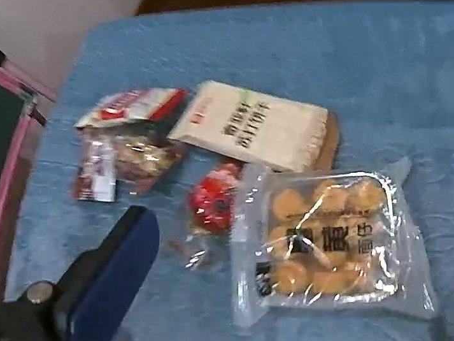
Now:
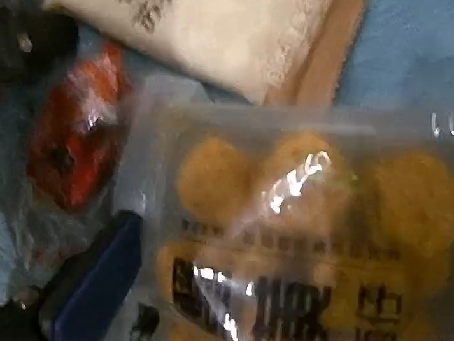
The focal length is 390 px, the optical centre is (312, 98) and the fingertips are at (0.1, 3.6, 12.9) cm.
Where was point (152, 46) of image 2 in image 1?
[249, 155]
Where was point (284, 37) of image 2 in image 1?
[308, 147]
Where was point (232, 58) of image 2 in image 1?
[287, 157]
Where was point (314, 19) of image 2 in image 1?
[320, 139]
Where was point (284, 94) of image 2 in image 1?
[311, 168]
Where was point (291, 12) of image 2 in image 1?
[309, 137]
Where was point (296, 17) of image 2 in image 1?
[312, 139]
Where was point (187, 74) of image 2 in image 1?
[266, 165]
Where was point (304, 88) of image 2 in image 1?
[319, 165]
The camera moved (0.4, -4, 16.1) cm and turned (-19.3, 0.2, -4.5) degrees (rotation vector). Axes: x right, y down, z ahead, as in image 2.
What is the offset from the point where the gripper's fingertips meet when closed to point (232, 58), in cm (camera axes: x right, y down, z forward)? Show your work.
Same point in image 1: (287, 157)
Lens distortion: small
With the camera's turn undone = (287, 157) rotated by (19.3, -0.2, 4.5) degrees = (286, 22)
Disparity in x = 286 - 232 = 54 px
Pixels from centre = 286 - 312 = -26 px
Depth = (focal length * move right - pixels from centre * move ahead) / disparity = (390 * 0.4 - (-26) * 16.1) / 54 = (156 - (-418.6)) / 54 = 574.6 / 54 = 10.6 cm
Right of the camera = (x - centre x) * depth / focal length = (232 - 312) * 10.6 / 390 = -2.2 cm
Down from the camera = (y - centre y) * depth / focal length = (58 - 98) * 10.6 / 390 = -1.1 cm
From the fingertips = (right, down, depth) - fingertips = (-2.2, -1.1, 10.6) - (0.1, 3.6, 12.9) = (-2.3, -4.7, -2.3) cm
Between the fingers? no
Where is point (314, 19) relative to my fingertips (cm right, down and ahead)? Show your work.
Same point in image 1: (320, 139)
Lens distortion: too large to triangulate
Depth by eye ~ 11.2 cm
Right of the camera = (x - centre x) * depth / focal length = (314 - 312) * 11.2 / 390 = 0.1 cm
Down from the camera = (y - centre y) * depth / focal length = (19 - 98) * 11.2 / 390 = -2.3 cm
From the fingertips = (right, down, depth) - fingertips = (0.1, -2.3, 11.2) - (0.1, 3.6, 12.9) = (0.0, -5.9, -1.7) cm
Between the fingers? no
